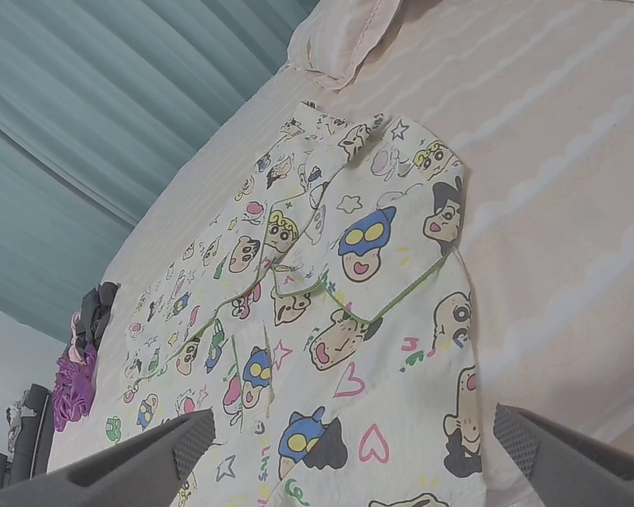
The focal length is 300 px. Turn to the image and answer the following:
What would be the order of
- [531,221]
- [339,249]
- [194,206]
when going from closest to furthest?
[531,221]
[339,249]
[194,206]

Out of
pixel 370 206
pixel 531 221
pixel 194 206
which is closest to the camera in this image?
pixel 531 221

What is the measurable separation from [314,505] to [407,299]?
149 millimetres

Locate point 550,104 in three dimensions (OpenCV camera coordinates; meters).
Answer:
(0.190, -0.127, 0.187)

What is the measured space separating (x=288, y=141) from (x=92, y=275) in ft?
7.044

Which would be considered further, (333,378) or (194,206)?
(194,206)

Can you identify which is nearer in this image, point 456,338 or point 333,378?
point 456,338

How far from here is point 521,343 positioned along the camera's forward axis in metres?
0.129

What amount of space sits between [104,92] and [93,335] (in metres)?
1.301

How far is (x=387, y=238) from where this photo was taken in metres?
0.193

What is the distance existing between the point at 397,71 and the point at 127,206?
1835 millimetres

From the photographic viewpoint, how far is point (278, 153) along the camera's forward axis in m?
0.458

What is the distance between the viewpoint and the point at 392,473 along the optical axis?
137 mm

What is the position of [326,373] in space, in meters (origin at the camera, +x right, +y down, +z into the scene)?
(0.005, 0.078, 0.184)

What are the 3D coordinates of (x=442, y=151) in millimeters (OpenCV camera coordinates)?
(104, -87, 228)

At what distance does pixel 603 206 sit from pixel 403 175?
6.48 inches

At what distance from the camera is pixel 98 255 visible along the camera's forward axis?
180.1 cm

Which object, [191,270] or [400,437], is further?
[191,270]

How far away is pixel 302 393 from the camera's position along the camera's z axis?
0.618 feet

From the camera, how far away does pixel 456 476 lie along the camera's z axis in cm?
12.2

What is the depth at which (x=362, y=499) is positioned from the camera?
5.58 inches

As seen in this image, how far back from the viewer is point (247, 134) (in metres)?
0.766

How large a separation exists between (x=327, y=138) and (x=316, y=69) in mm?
379
